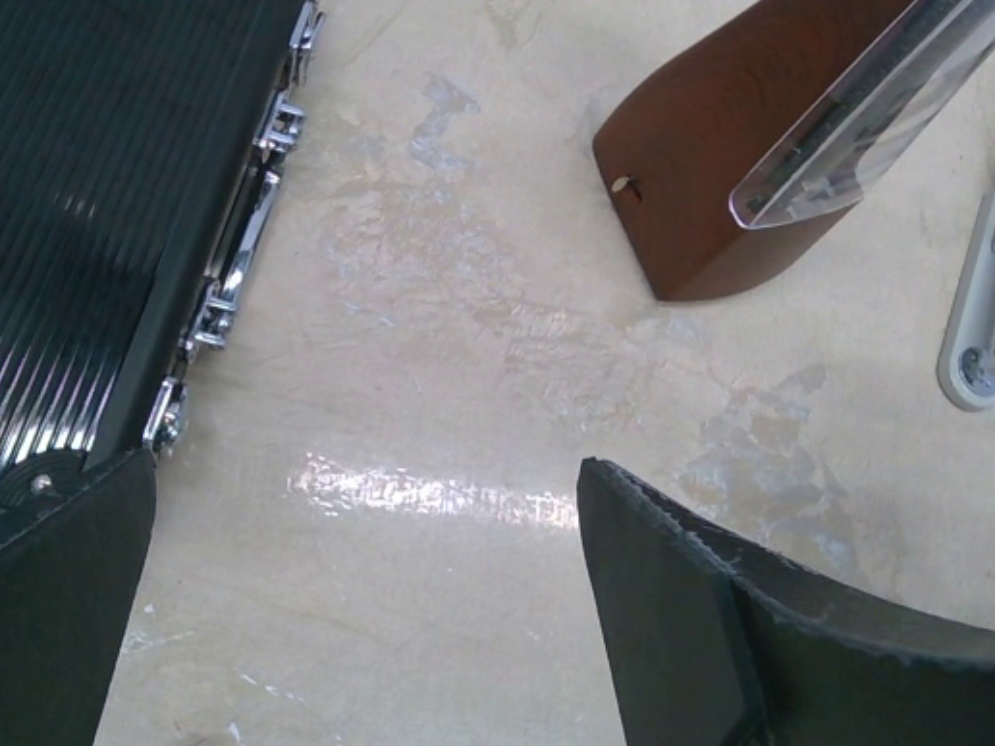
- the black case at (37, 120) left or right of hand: left
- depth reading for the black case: 0.282 m
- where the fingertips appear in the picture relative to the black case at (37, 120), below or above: below
